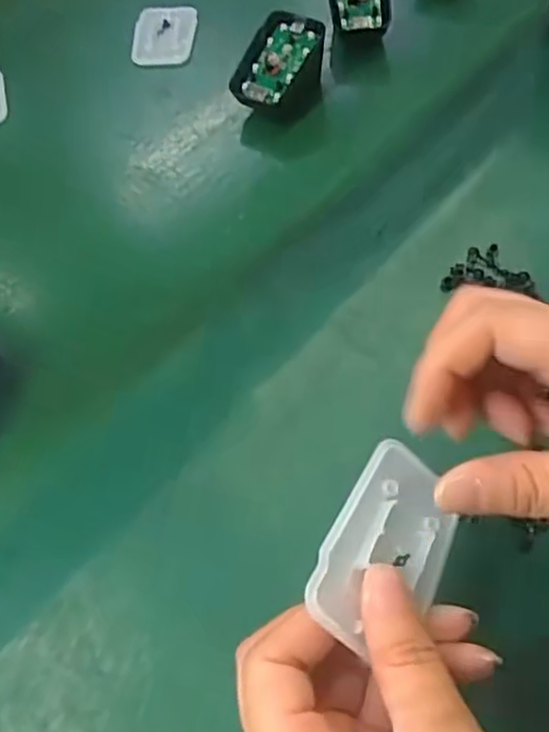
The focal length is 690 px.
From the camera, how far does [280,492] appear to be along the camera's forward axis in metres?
0.33

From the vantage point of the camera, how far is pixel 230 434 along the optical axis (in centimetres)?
34.8

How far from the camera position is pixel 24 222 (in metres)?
0.75

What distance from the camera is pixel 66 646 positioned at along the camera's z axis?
293 millimetres

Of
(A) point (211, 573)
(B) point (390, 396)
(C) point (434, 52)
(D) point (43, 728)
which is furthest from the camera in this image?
(C) point (434, 52)

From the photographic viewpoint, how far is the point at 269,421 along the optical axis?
35.0 cm

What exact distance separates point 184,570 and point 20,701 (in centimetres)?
7.9

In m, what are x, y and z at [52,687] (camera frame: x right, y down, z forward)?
(-0.088, 0.129, 0.285)

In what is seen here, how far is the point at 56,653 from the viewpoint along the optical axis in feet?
0.96

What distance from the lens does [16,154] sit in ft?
2.29

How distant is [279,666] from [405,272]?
0.774ft

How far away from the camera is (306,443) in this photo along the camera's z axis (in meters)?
0.35

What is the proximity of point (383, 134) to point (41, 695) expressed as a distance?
1.240 ft

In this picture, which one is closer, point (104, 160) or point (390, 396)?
point (390, 396)

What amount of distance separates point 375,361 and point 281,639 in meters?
0.18

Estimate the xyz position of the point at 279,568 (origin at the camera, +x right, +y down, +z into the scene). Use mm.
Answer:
(3, 92, 313)

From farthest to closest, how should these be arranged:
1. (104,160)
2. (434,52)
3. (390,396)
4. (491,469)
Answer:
1. (104,160)
2. (434,52)
3. (390,396)
4. (491,469)

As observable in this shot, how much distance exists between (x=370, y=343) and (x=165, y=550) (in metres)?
0.14

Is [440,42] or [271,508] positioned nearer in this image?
[271,508]

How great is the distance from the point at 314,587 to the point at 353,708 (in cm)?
4.7

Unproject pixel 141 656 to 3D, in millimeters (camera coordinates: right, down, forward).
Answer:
(-54, 120, 291)

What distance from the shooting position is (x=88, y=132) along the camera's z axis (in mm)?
699
